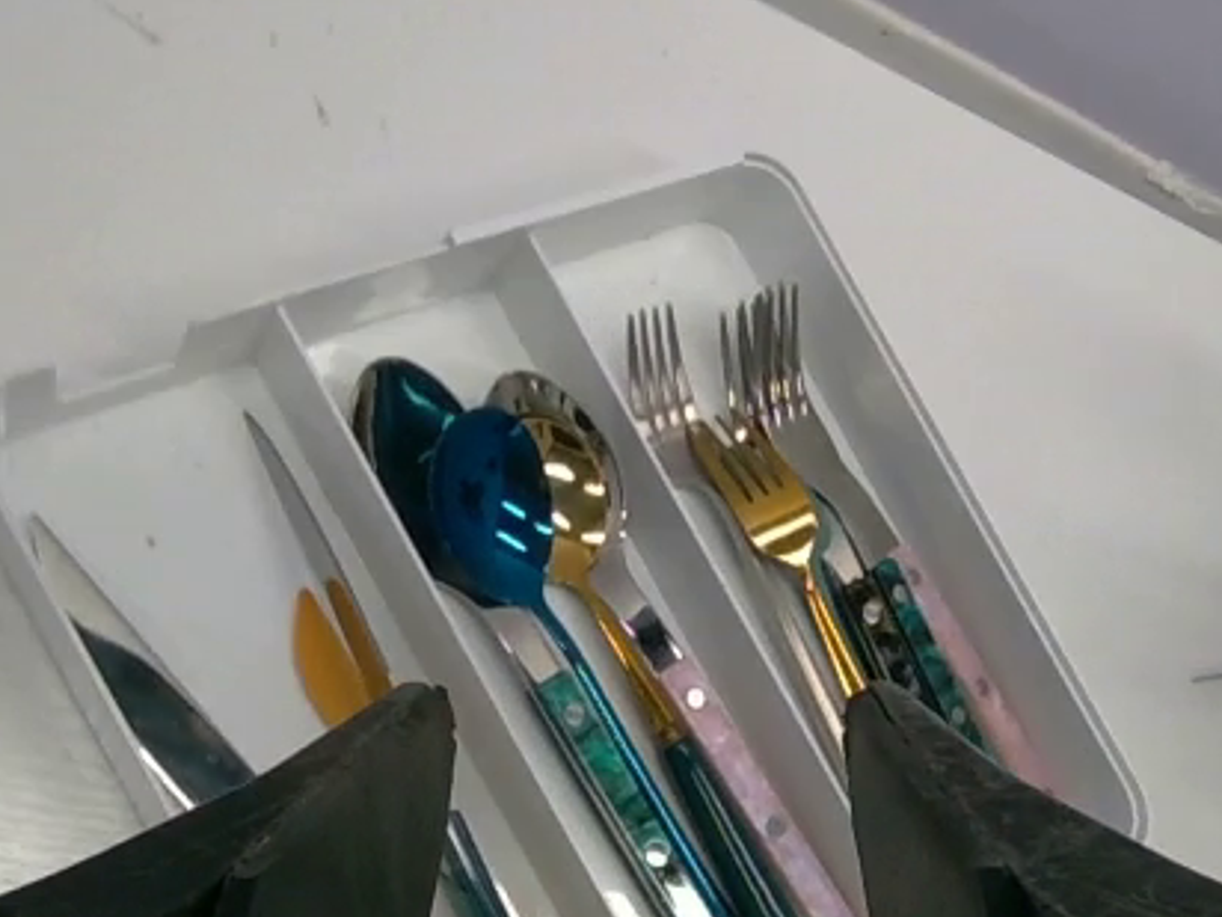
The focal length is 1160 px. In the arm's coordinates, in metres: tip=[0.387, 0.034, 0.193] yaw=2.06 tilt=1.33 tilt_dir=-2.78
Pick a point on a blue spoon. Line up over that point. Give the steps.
Blue spoon: at (490, 497)
Where the gripper would land: (346, 882)
Gap right in the picture ≈ 0.018 m
Gap up in the picture ≈ 0.096 m
Picture right, in the arm's axes = (cos(yaw), sin(yaw)) = (cos(2.06), sin(2.06)) = (-0.470, 0.883)
Picture up, in the arm's axes = (-sin(yaw), cos(yaw)) = (-0.883, -0.470)
Move = gap right * picture right + gap up * picture up = 0.018 * (-0.470, 0.883) + 0.096 * (-0.883, -0.470) = (-0.093, -0.029) m
New position = tip + move = (0.387, 0.034) + (-0.093, -0.029) = (0.294, 0.005) m
Length of the move = sqrt((-0.093)^2 + (-0.029)^2) = 0.097 m
Already lined up (within 0.02 m)? 0.097 >= 0.02, so no
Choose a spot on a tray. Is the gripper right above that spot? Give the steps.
Tray: at (134, 461)
Where the gripper would land: (346, 882)
Gap right in the picture ≈ -0.066 m
Gap up in the picture ≈ 0.099 m
Picture right, in the arm's axes = (cos(yaw), sin(yaw)) = (cos(2.06), sin(2.06)) = (-0.470, 0.883)
Picture up, in the arm's axes = (-sin(yaw), cos(yaw)) = (-0.883, -0.470)
Move = gap right * picture right + gap up * picture up = -0.066 * (-0.470, 0.883) + 0.099 * (-0.883, -0.470) = (-0.056, -0.105) m
New position = tip + move = (0.387, 0.034) + (-0.056, -0.105) = (0.331, -0.071) m
Length of the move = sqrt((-0.056)^2 + (-0.105)^2) = 0.119 m
Lined up (within 0.02 m)? 0.119 >= 0.02, so no
